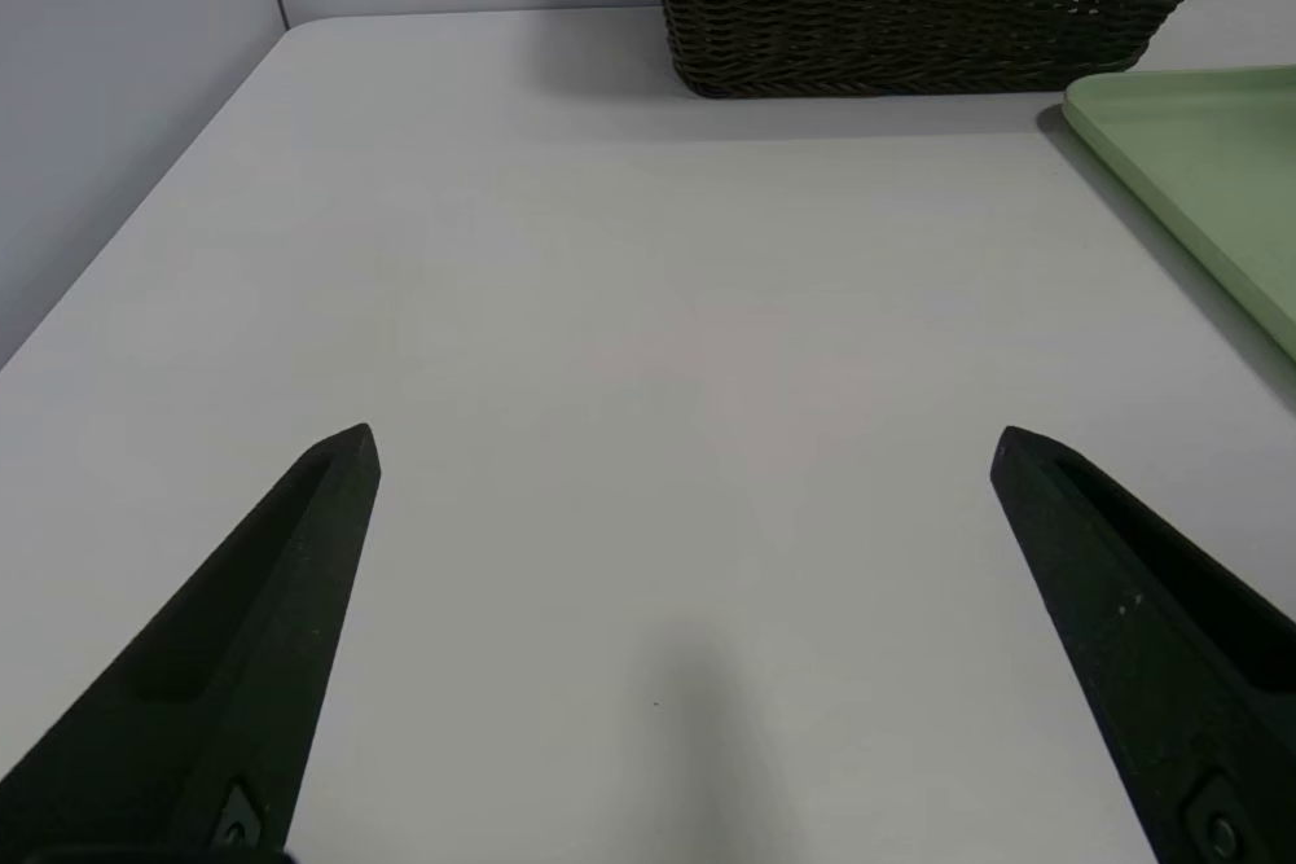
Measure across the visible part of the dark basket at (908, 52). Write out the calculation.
Actual size ≈ 23.9 cm
Edge pixels: (670, 49), (1146, 49)
Apparent size = 1146 - 670 = 476 px
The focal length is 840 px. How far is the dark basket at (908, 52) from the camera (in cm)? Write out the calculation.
Distance from the camera = focal length · actual size / apparent size = 840 · 23.9 / 476 = 42.2 cm
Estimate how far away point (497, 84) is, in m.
0.463
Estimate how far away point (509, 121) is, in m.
0.428
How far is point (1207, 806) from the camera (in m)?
0.079
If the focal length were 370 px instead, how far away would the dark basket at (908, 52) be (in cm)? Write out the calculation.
Distance from the camera = focal length · actual size / apparent size = 370 · 23.9 / 476 = 18.6 cm
